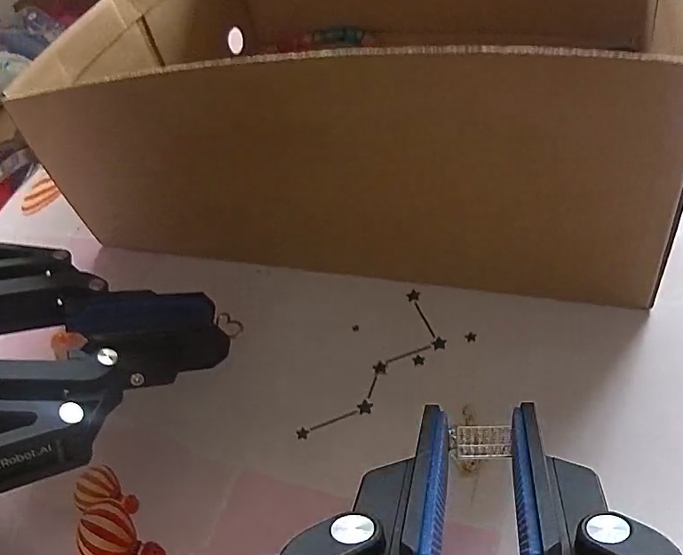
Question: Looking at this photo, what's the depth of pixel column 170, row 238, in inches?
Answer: 10.6 in

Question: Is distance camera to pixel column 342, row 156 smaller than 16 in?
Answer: yes

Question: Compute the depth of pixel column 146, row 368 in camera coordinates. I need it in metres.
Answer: 0.183 m

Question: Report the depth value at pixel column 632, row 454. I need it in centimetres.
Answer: 15.6 cm

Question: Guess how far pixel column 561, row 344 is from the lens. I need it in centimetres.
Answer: 18.9 cm

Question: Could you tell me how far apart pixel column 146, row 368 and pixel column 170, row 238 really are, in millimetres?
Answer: 101 mm

